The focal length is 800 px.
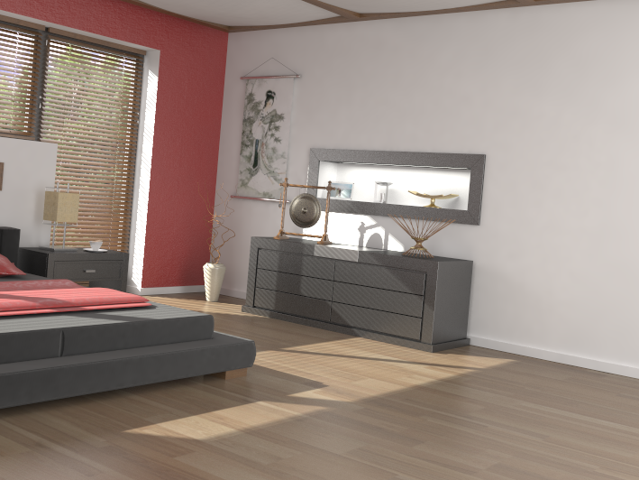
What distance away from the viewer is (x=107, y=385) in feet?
11.4

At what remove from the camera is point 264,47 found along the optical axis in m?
7.07

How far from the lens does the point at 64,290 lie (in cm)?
418

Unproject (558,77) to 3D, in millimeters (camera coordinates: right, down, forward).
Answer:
(1621, -1106, 5442)

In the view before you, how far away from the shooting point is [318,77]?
670 centimetres

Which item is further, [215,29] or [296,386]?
[215,29]

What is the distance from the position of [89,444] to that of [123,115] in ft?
14.1

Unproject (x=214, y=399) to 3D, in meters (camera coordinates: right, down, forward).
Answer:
(-0.49, 0.73, 3.69)

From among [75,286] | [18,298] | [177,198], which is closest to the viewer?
[18,298]

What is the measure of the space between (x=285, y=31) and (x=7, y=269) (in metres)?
3.31

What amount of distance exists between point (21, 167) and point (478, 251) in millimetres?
3355

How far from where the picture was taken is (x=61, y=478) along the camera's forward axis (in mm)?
2560

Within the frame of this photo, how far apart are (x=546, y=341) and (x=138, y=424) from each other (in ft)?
10.5

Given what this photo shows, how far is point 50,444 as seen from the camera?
2872mm

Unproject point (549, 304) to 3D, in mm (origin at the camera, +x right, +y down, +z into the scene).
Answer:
(1552, 433, 5479)

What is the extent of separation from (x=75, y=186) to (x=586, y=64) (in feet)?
13.1

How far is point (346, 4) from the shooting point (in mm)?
5647

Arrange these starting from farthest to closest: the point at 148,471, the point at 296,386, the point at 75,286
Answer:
the point at 75,286 → the point at 296,386 → the point at 148,471

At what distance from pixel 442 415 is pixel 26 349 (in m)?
1.89

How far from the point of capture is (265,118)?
277 inches

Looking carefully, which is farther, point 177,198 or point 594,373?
point 177,198

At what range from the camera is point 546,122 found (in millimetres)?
5494

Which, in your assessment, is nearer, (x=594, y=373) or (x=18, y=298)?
(x=18, y=298)
